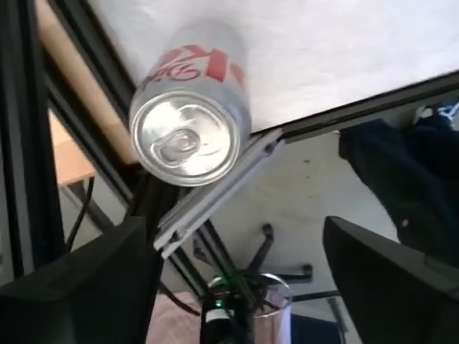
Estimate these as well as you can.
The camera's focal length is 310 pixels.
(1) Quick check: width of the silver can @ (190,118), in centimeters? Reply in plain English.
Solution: Edge to edge, the silver can @ (190,118) spans 6.4 centimeters.
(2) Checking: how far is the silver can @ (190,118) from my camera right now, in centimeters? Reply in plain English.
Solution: The distance between the lens and the silver can @ (190,118) is 15.7 centimeters.
